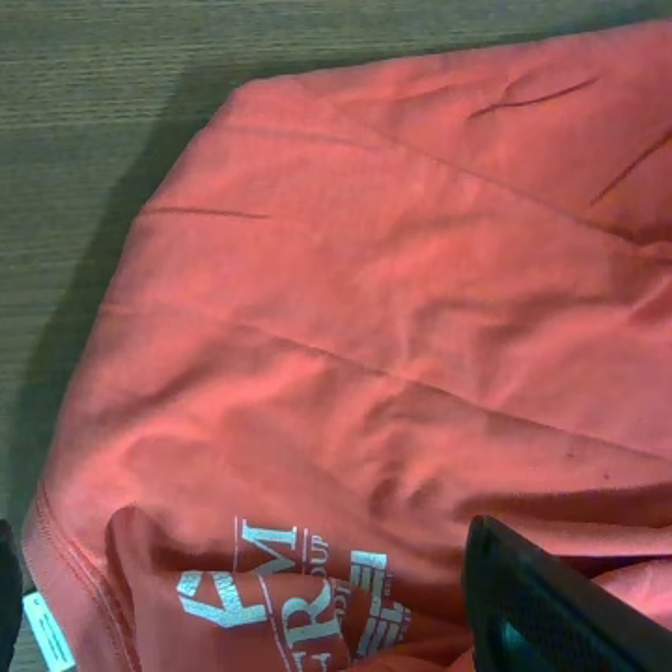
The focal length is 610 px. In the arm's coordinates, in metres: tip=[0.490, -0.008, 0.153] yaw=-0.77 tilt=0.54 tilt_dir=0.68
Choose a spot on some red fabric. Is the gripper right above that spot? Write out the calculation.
Red fabric: pixel (434, 335)
Where the gripper would land: (216, 448)
Error right in the picture ≈ 0.094 m
Error up in the picture ≈ 0.049 m
Picture right, in the arm's axes = (cos(yaw), sin(yaw)) = (cos(-0.77), sin(-0.77)) = (0.718, -0.696)
Picture up, in the arm's axes = (-sin(yaw), cos(yaw)) = (0.696, 0.718)
Move = error right × picture right + error up × picture up = 0.094 × (0.718, -0.696) + 0.049 × (0.696, 0.718) = (0.102, -0.030) m
Target = tip + move = (0.490, -0.008) + (0.102, -0.030) = (0.592, -0.038) m
Distance to move = √(0.102² + (-0.030)²) = 0.106 m
Lined up (within 0.02 m)? 0.106 ≥ 0.02, so no
